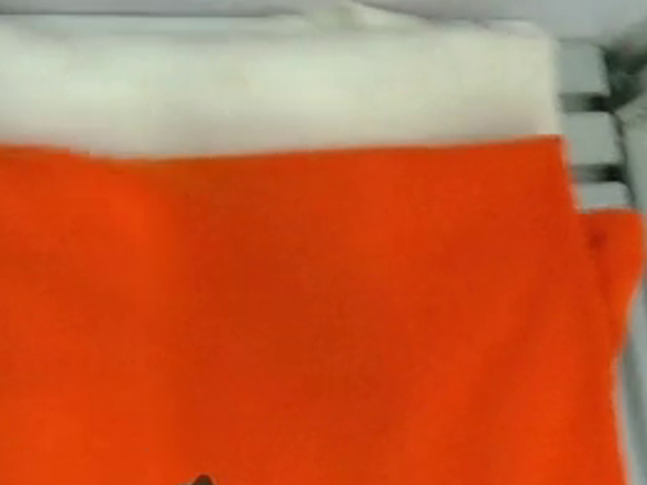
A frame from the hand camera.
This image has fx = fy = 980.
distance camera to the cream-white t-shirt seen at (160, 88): 31.9 cm.
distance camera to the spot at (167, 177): 30.0 cm.
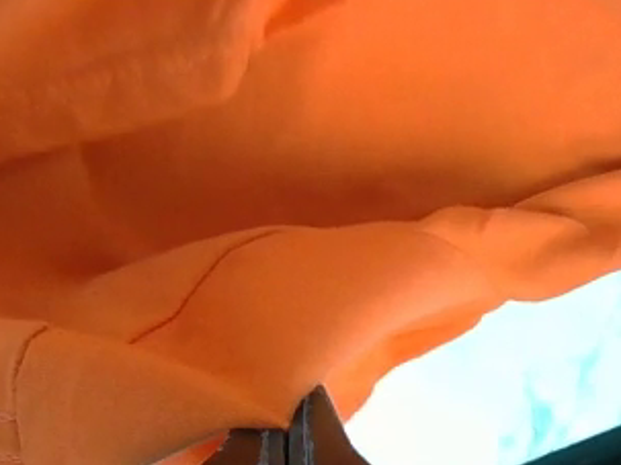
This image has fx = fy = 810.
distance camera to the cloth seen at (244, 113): 23.6 cm.
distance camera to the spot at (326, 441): 10.9 cm.
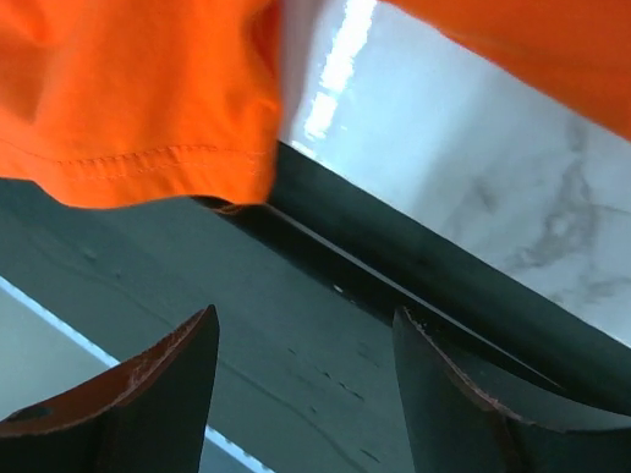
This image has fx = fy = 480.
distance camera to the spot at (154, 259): 19.2 cm.
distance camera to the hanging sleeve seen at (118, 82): 14.5 cm.
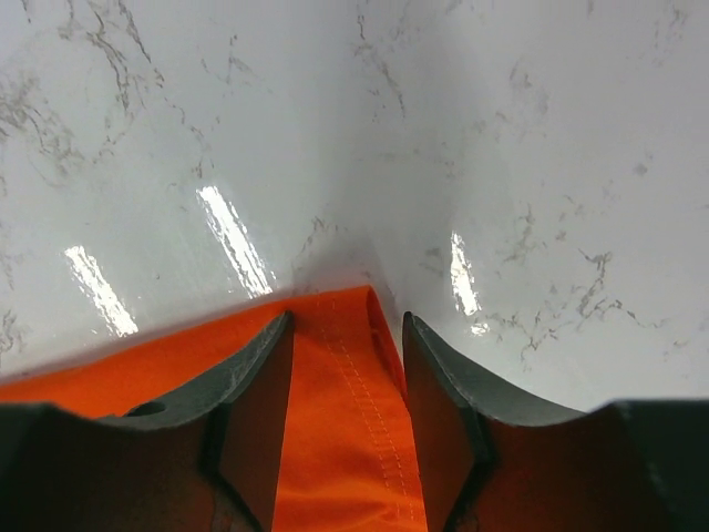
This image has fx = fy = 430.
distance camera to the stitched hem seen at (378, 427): 17.0 cm.
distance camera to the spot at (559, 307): 15.0 cm.
